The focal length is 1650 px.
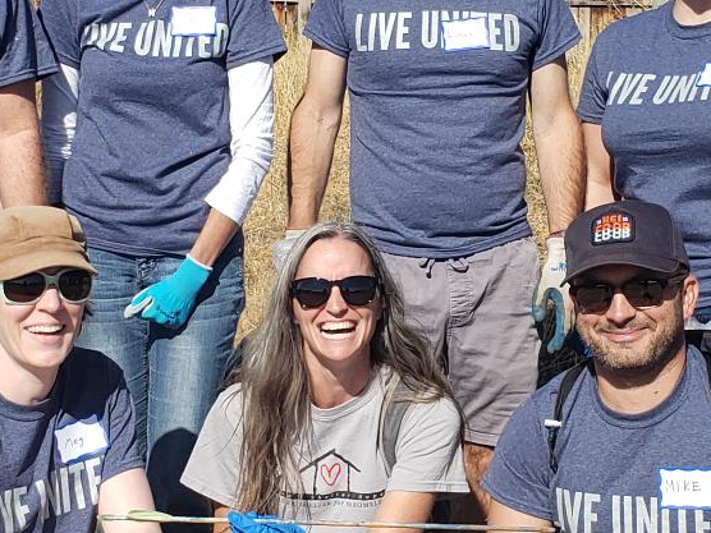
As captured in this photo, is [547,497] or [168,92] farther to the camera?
[168,92]

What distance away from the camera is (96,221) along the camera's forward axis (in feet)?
12.0

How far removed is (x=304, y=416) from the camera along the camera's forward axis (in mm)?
3218

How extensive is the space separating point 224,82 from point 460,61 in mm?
534

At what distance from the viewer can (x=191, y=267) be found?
3.53 m

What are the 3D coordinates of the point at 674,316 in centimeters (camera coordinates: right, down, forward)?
(56, 9, 291)

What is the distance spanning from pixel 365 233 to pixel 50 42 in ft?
2.94

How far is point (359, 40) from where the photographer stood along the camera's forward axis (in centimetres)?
367

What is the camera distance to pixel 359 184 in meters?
3.70

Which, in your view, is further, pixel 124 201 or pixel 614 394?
pixel 124 201

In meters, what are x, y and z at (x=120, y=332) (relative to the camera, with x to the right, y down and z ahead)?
(-0.52, 0.15, 3.62)

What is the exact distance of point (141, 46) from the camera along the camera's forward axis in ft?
11.9

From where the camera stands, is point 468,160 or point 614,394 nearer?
point 614,394

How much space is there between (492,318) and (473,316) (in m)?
0.04

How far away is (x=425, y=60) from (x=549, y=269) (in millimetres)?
535

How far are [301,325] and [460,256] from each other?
1.81ft

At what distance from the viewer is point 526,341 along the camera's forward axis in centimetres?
363

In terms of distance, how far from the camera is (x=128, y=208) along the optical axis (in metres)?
3.62

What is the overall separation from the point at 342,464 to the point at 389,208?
673 mm

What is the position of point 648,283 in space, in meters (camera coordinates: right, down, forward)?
(0.51, 0.03, 2.87)

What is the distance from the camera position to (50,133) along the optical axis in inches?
149
